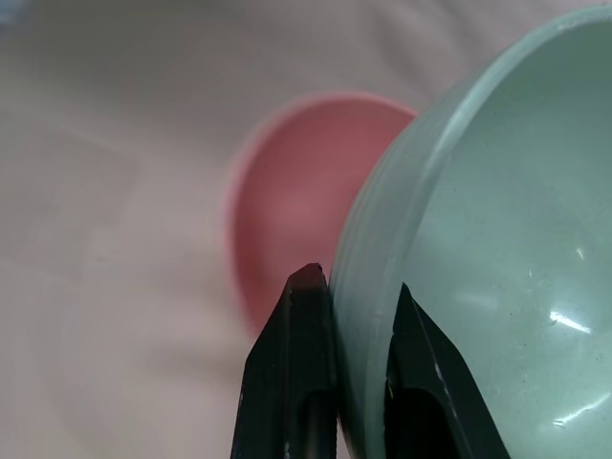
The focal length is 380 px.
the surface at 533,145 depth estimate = 12 centimetres.
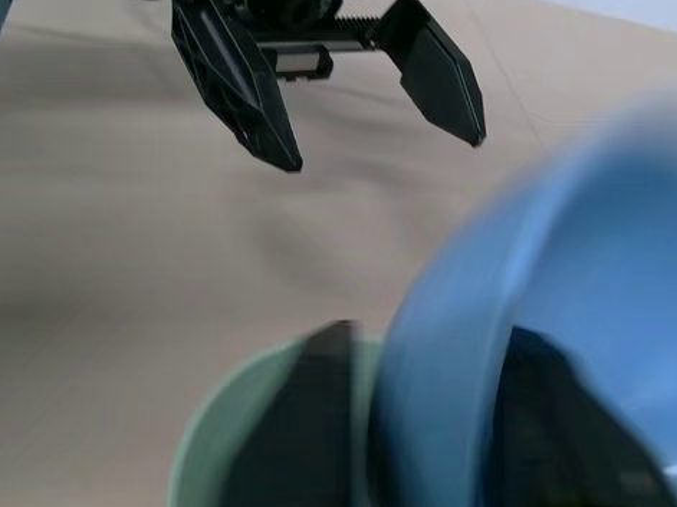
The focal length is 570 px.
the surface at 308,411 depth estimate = 6 centimetres.
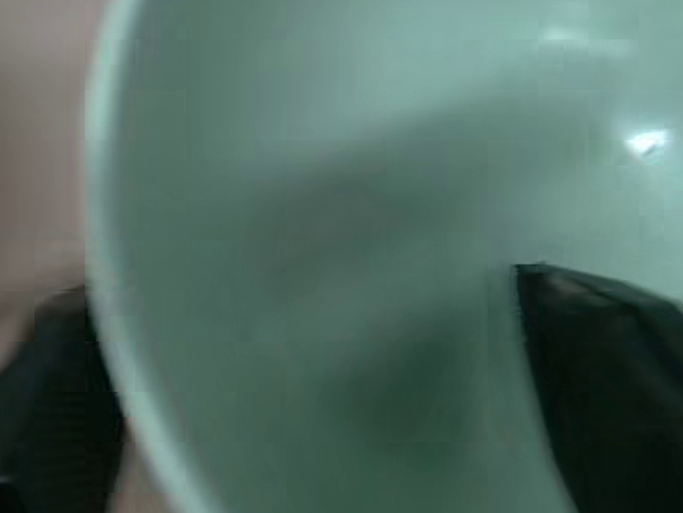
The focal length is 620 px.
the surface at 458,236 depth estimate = 11 centimetres.
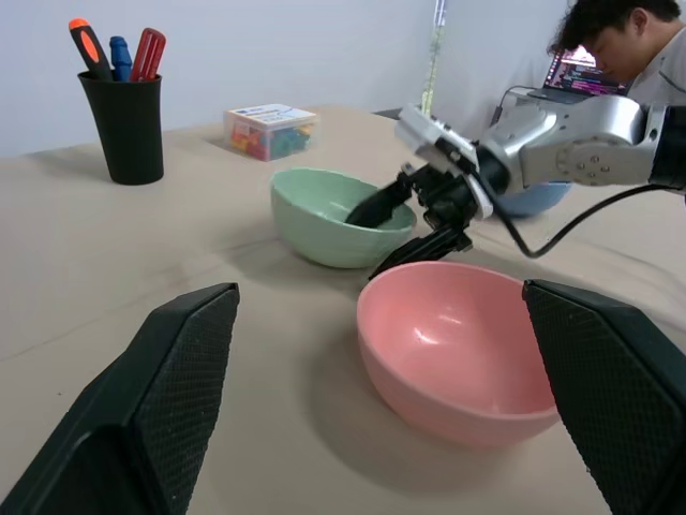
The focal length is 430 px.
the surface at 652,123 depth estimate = 30 centimetres.
